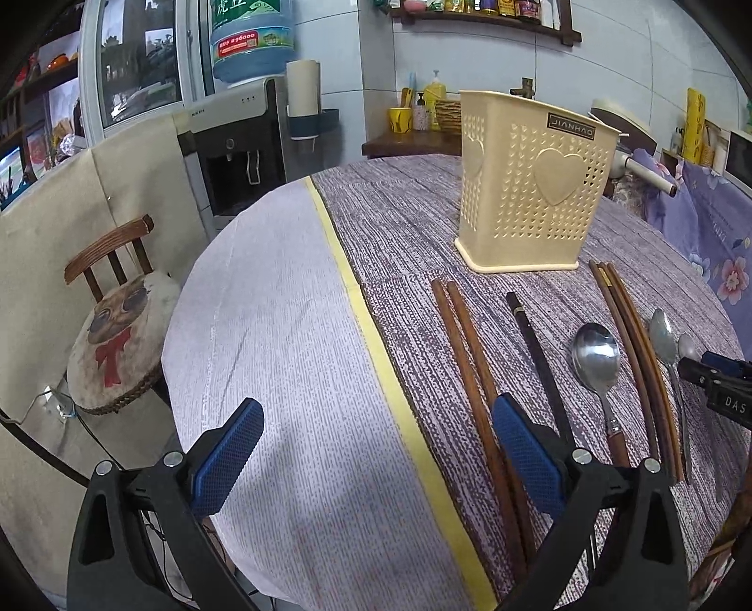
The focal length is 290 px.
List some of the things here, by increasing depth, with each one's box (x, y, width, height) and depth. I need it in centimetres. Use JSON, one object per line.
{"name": "brown wooden chopstick", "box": [431, 279, 97, 304], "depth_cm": 12.2}
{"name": "black chopstick", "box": [506, 292, 69, 154], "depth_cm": 13.6}
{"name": "metal spoon", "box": [572, 323, 58, 144], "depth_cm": 14.6}
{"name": "cream plastic basket", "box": [455, 91, 164, 182], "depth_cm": 17.7}
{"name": "paper towel roll", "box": [286, 60, 35, 57], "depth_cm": 52.5}
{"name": "wicker basket", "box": [435, 100, 27, 34], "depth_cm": 69.6}
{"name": "yellow soap bottle", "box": [423, 70, 23, 61], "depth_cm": 86.7}
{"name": "yellow cup", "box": [388, 108, 25, 25], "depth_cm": 90.4}

